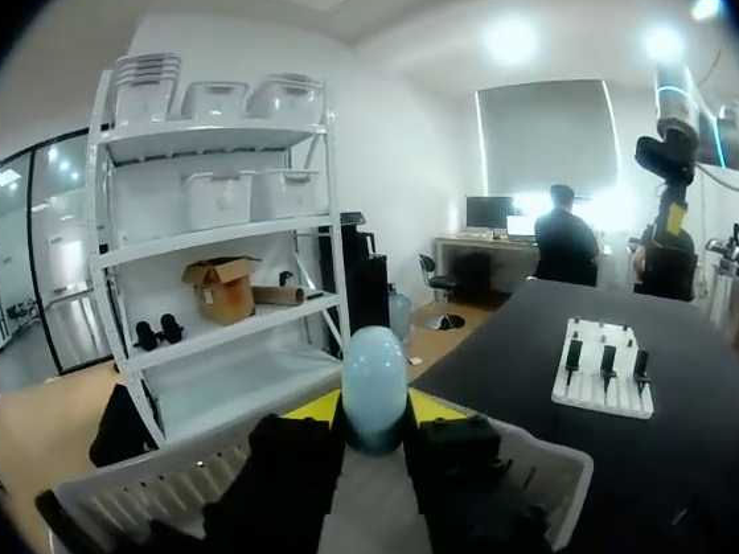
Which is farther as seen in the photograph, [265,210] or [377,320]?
[377,320]

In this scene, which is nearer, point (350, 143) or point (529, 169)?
point (350, 143)

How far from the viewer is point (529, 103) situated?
2.201 meters

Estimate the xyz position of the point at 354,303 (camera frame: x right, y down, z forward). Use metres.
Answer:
(-0.090, 0.164, 1.722)

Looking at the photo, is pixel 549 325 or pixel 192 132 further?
pixel 192 132

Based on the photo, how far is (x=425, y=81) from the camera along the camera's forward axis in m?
2.427

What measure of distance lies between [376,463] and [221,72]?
197.6 cm

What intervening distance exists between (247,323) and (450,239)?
2008 mm

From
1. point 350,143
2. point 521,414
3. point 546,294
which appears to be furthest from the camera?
point 350,143

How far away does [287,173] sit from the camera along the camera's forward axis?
1186 mm

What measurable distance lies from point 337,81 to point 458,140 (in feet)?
5.551

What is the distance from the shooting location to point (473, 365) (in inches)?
15.12

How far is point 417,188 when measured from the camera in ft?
8.179

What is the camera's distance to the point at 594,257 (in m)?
1.511

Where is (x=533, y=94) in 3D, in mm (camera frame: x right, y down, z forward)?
(1744, -1991, 2126)

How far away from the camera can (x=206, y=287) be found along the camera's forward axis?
1.090 metres

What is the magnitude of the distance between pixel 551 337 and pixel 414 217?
2.189 metres

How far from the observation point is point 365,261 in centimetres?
171.2

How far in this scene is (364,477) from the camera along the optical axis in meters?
0.208

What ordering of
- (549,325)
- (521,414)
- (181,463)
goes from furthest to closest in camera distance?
(549,325)
(521,414)
(181,463)

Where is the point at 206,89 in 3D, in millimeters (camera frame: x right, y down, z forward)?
(-732, -854, 880)

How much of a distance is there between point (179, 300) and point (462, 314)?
7.594 ft

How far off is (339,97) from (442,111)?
1415 mm
